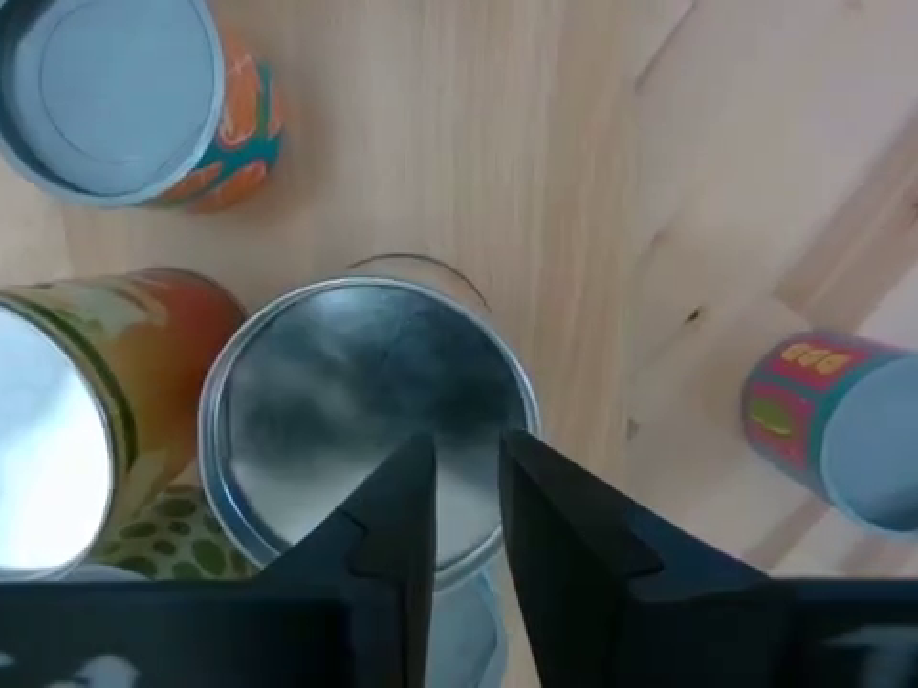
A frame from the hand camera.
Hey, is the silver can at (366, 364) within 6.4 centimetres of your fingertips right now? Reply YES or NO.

YES

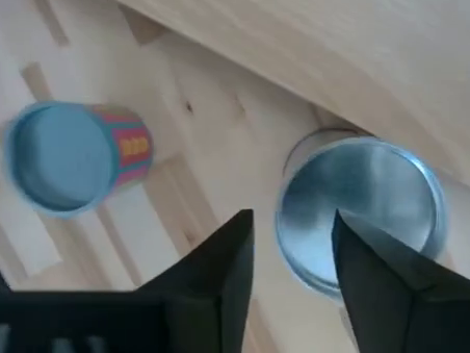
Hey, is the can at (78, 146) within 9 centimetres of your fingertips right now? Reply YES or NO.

NO

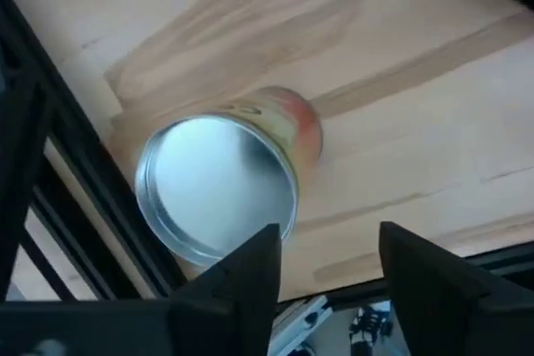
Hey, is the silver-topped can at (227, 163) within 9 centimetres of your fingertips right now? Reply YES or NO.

YES

